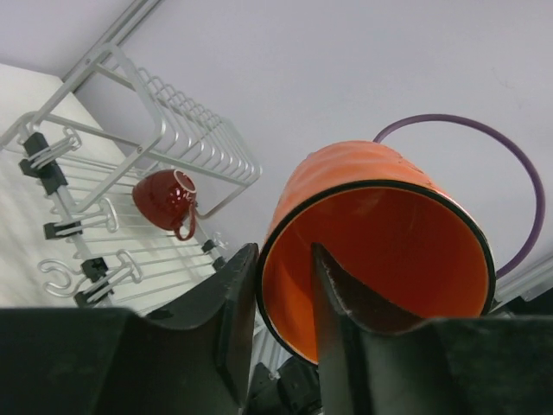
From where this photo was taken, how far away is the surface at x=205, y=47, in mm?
Relative to the camera, the surface at x=205, y=47 sits at a depth of 745 millimeters.
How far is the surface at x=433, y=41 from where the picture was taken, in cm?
The estimated depth of the surface at x=433, y=41 from the camera is 68.5 centimeters.
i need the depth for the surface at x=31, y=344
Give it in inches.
Along the camera's viewing axis, the surface at x=31, y=344 is 1.3 inches out.
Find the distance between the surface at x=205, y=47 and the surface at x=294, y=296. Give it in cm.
The segment joining the surface at x=205, y=47 and the surface at x=294, y=296 has a length of 72.8 centimeters.
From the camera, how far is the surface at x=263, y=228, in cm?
Looking through the camera, the surface at x=263, y=228 is about 81.0 centimeters away.
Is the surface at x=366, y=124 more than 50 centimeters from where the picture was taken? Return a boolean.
true
